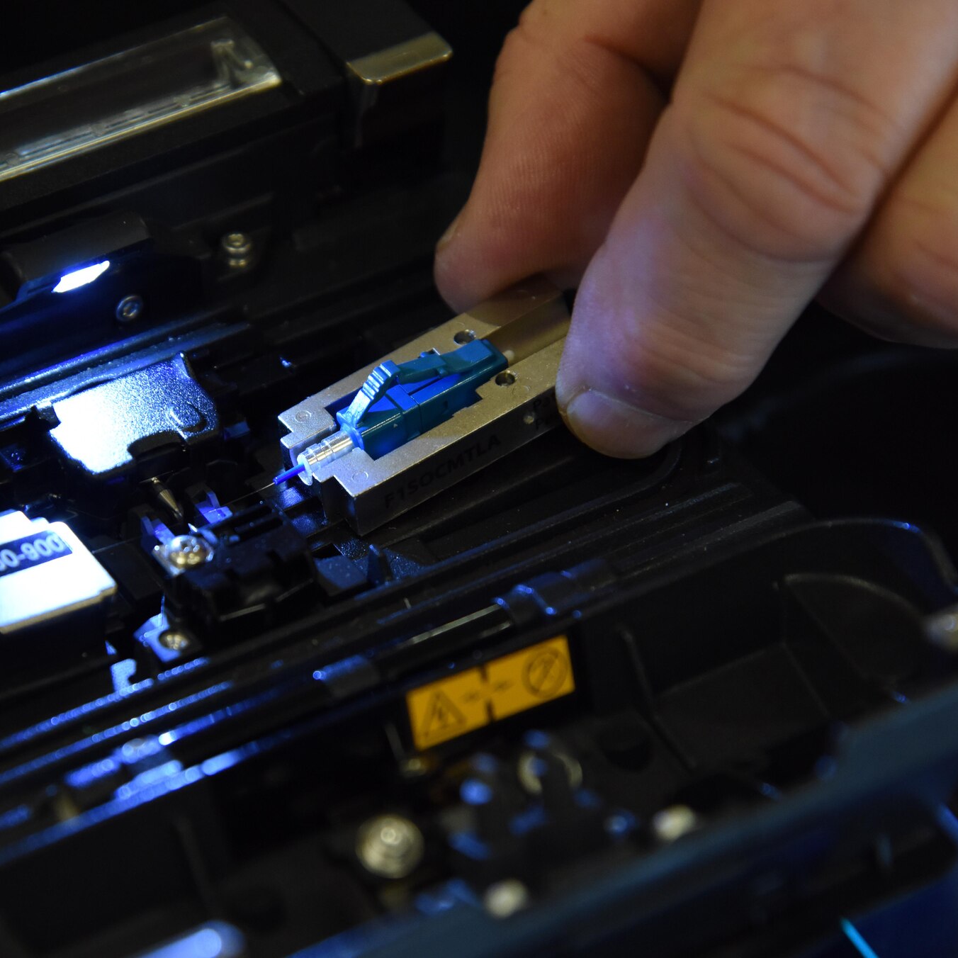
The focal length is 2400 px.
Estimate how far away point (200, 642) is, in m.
0.212
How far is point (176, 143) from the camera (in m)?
0.239
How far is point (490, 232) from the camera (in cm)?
23.8
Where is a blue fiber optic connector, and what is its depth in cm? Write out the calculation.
Pixel: (402, 404)
Edges: (275, 480), (499, 350)
Size in the image = √((499 − 275)² + (480 − 350)²) = 259 px
True size ≈ 2.4 cm
Depth = focal length × true size / size in the image = 2400 × 2.4 / 259 = 22.2 cm
